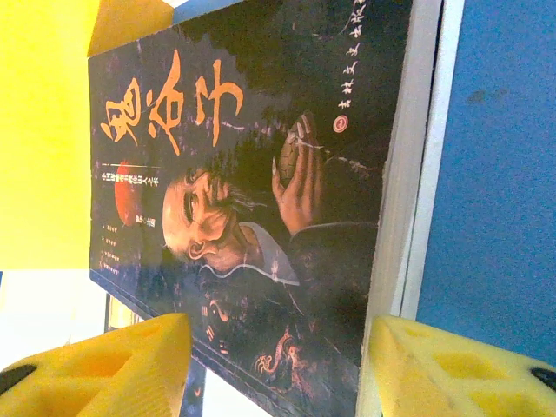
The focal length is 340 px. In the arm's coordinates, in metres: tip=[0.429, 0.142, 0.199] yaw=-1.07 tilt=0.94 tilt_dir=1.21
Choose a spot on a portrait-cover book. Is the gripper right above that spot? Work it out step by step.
Portrait-cover book: pixel (253, 200)
Spot straight below the gripper: (303, 326)
Gap right in the image ≈ -0.017 m
Gap up in the image ≈ 0.039 m
Image right, in the arm's axes = (cos(yaw), sin(yaw)) = (cos(-1.07), sin(-1.07)) = (0.480, -0.877)
Image up, in the arm's axes = (-sin(yaw), cos(yaw)) = (0.877, 0.480)
Move = gap right × image right + gap up × image up = -0.017 × (0.480, -0.877) + 0.039 × (0.877, 0.480) = (0.026, 0.034) m
Target = tip + move = (0.429, 0.142) + (0.026, 0.034) = (0.455, 0.176) m
Length of the move = √(0.026² + 0.034²) = 0.043 m
Lined up (within 0.02 m)? 0.043 ≥ 0.02, so no
